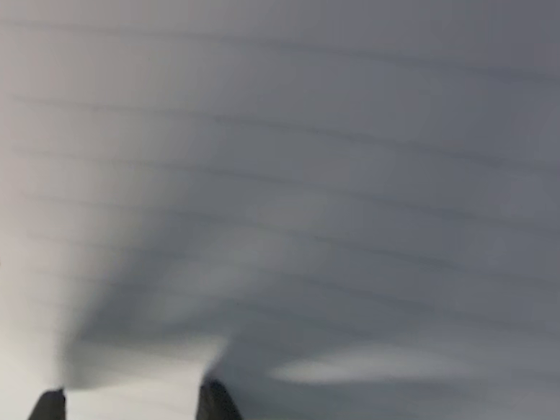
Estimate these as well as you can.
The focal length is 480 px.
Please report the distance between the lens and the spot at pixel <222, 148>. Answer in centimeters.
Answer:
6.9 centimeters
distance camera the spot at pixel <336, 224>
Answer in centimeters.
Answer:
7.7 centimeters
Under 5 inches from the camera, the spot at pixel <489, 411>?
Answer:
Yes
